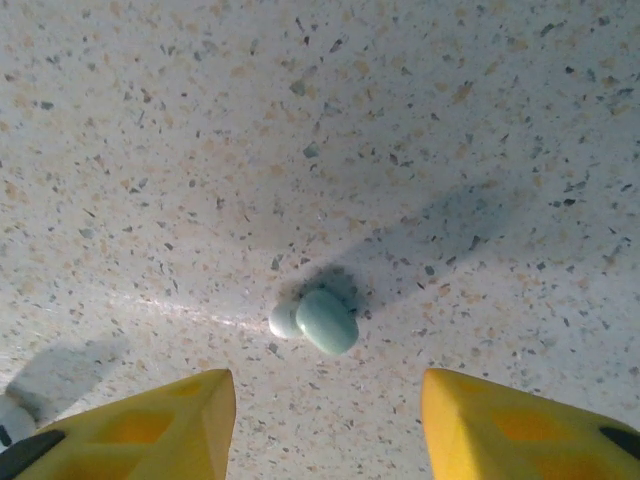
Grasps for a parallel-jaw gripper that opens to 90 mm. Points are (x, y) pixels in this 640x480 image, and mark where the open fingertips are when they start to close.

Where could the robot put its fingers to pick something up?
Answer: [[302, 361], [331, 256]]

